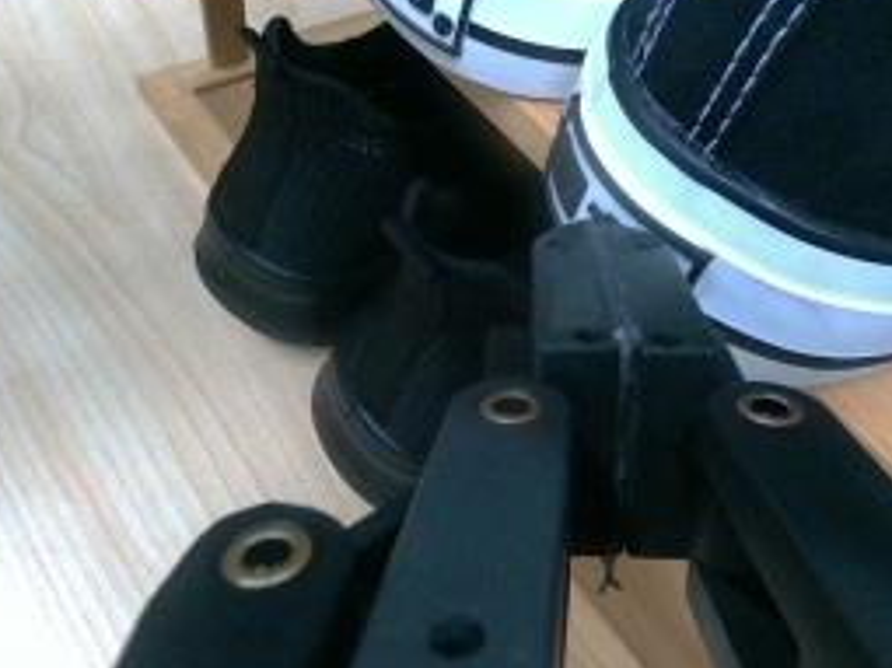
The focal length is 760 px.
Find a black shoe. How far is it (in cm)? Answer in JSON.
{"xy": [404, 358], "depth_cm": 23.0}
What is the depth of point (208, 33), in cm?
37.4
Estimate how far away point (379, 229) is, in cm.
27.1
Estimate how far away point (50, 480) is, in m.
0.264
